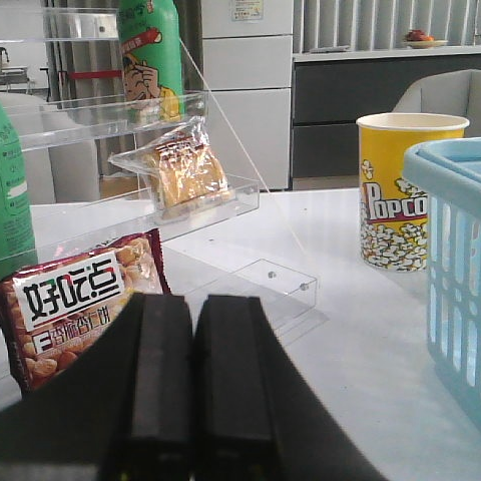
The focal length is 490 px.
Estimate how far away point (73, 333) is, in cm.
35.5
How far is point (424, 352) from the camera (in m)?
0.444
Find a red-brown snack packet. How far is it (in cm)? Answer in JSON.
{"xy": [53, 306], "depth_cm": 34.7}
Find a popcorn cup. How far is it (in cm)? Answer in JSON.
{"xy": [392, 204], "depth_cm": 57.2}
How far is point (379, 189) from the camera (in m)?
0.575
